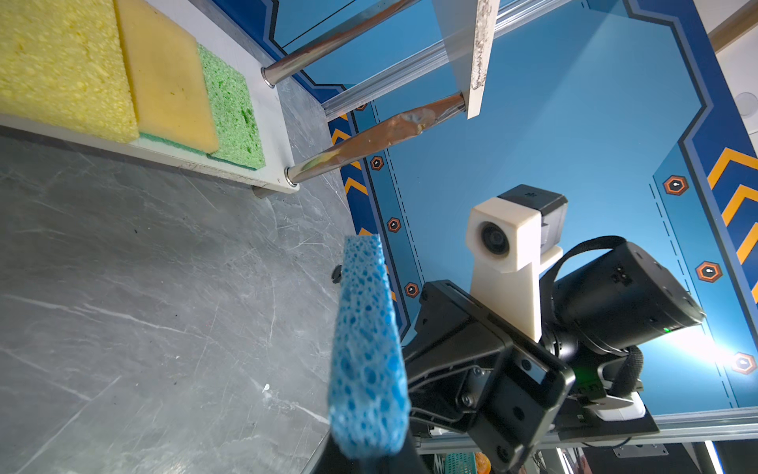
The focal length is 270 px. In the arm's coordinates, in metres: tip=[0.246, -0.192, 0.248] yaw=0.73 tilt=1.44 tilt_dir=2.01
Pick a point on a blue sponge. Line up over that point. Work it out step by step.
Blue sponge: pixel (369, 403)
Where the gripper would land: (15, 445)
Error right in the image ~ -0.034 m, after correcting for the viewing angle (in raw pixels, the point is right of the landing spot)
Error up in the image ~ -0.014 m, after correcting for the viewing angle (in raw pixels, the point is above the landing spot)
Image right, in the arm's axes = (cos(yaw), sin(yaw)) = (cos(0.73), sin(0.73)) = (0.745, 0.667)
Image up, in the arm's axes = (-sin(yaw), cos(yaw)) = (-0.667, 0.745)
Move = error right * image right + error up * image up = -0.034 * (0.745, 0.667) + (-0.014) * (-0.667, 0.745) = (-0.016, -0.033) m
New position = tip + move = (0.246, -0.192) + (-0.016, -0.033) = (0.230, -0.225) m
Distance to move = sqrt((-0.016)**2 + (-0.033)**2) = 0.037 m
Lined up before the move (within 0.02 m)? 0.037 >= 0.02, so no
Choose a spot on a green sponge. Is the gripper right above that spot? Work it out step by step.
Green sponge: pixel (241, 150)
Where the gripper would land: (15, 445)
Error right in the image ~ -0.018 m, after correcting for the viewing angle (in raw pixels, the point is right of the landing spot)
Error up in the image ~ 0.241 m
Image right, in the arm's axes = (cos(yaw), sin(yaw)) = (cos(0.73), sin(0.73)) = (0.745, 0.667)
Image up, in the arm's axes = (-sin(yaw), cos(yaw)) = (-0.667, 0.745)
Move = error right * image right + error up * image up = -0.018 * (0.745, 0.667) + 0.241 * (-0.667, 0.745) = (-0.174, 0.168) m
New position = tip + move = (0.246, -0.192) + (-0.174, 0.168) = (0.072, -0.024) m
Distance to move = sqrt((-0.174)**2 + 0.168**2) = 0.242 m
Lined up (within 0.02 m)? 0.242 >= 0.02, so no
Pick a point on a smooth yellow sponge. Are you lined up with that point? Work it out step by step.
Smooth yellow sponge: pixel (164, 68)
Where the gripper would land: (15, 445)
Error right in the image ~ -0.105 m, after correcting for the viewing angle (in raw pixels, the point is right of the landing spot)
Error up in the image ~ 0.229 m
Image right, in the arm's axes = (cos(yaw), sin(yaw)) = (cos(0.73), sin(0.73)) = (0.745, 0.667)
Image up, in the arm's axes = (-sin(yaw), cos(yaw)) = (-0.667, 0.745)
Move = error right * image right + error up * image up = -0.105 * (0.745, 0.667) + 0.229 * (-0.667, 0.745) = (-0.231, 0.101) m
New position = tip + move = (0.246, -0.192) + (-0.231, 0.101) = (0.015, -0.091) m
Distance to move = sqrt((-0.231)**2 + 0.101**2) = 0.252 m
Lined up (within 0.02 m)? 0.252 >= 0.02, so no
